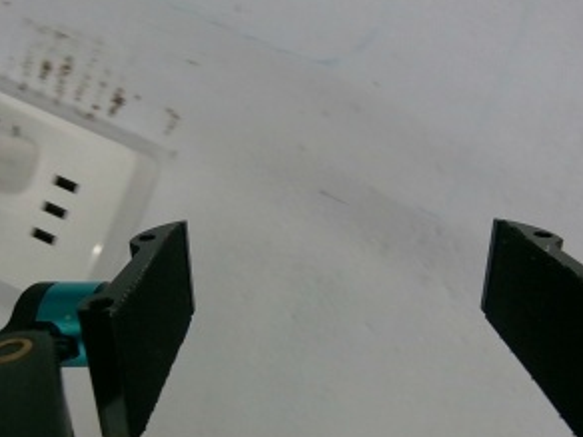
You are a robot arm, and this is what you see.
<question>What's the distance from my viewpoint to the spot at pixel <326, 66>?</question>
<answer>23.8 centimetres</answer>
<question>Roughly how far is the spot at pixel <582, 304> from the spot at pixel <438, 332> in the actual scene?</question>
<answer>16.6 centimetres</answer>
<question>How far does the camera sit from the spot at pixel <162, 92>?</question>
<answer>24.1 centimetres</answer>
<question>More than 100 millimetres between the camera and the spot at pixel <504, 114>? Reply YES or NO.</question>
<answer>YES</answer>
